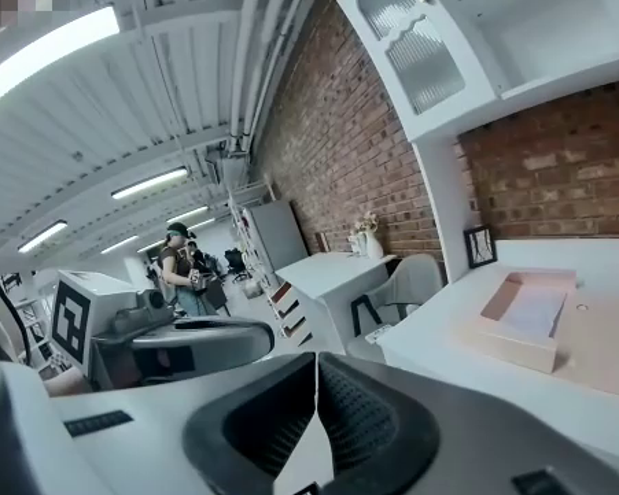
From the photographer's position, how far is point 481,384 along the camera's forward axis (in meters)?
0.273

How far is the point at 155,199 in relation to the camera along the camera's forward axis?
3.824 meters

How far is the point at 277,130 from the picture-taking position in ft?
7.488

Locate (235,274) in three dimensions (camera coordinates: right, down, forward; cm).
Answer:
(-164.5, 60.2, 444.4)

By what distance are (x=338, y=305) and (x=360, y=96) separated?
4.061ft

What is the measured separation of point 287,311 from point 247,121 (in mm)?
2263

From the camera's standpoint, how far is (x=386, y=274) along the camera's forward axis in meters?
1.260

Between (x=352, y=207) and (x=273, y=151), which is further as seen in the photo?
(x=273, y=151)

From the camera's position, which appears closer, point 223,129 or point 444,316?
point 444,316

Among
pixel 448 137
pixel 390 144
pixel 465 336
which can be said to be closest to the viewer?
pixel 465 336

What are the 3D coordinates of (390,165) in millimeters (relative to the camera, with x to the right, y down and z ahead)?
(457, -472, 1091)

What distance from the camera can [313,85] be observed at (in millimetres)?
1383

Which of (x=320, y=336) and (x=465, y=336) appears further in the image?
(x=320, y=336)

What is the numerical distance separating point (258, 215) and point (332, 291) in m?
1.727

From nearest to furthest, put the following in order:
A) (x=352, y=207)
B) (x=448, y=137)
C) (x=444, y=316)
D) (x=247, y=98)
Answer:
(x=444, y=316)
(x=448, y=137)
(x=352, y=207)
(x=247, y=98)

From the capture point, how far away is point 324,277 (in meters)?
1.402

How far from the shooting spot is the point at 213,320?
0.579ft

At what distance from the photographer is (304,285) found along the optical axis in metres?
1.390

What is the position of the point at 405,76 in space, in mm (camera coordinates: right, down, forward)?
(290, -534, 500)

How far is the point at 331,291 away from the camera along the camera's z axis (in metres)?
1.133

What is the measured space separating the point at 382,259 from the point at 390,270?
91 mm

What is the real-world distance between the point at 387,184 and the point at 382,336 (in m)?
0.924

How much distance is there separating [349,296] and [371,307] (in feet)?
0.499
